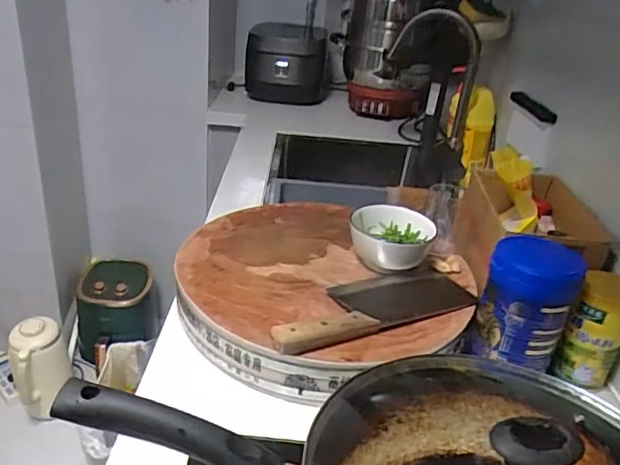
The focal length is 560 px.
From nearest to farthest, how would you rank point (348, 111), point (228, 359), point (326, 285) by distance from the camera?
point (228, 359)
point (326, 285)
point (348, 111)

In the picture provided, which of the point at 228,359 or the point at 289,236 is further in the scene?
the point at 289,236

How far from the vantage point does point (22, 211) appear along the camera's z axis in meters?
1.77

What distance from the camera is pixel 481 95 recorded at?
4.301 feet

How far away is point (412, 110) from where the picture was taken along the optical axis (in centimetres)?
207.4

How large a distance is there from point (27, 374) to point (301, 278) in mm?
1172

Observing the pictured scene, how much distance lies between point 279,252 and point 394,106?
53.71 inches

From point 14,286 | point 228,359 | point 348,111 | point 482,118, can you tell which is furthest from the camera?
point 348,111

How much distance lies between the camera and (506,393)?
20.56 inches

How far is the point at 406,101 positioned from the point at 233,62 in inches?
33.19

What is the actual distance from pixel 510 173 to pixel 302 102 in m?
1.33

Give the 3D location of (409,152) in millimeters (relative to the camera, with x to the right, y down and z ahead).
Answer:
(314, -253, 1788)

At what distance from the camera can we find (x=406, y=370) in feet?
1.71

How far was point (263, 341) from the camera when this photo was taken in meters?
0.66

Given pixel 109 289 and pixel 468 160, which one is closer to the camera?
pixel 468 160

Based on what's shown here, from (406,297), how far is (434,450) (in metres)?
0.28

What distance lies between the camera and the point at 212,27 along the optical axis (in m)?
2.41

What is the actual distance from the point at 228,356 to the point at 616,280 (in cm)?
52.2

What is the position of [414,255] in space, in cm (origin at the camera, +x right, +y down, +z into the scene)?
(15.3, 3.4, 82.9)

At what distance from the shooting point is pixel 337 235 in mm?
945

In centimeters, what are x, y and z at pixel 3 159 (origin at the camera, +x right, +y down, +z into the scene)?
(-97.0, -23.0, 169.8)

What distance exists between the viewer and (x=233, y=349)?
68.1 cm
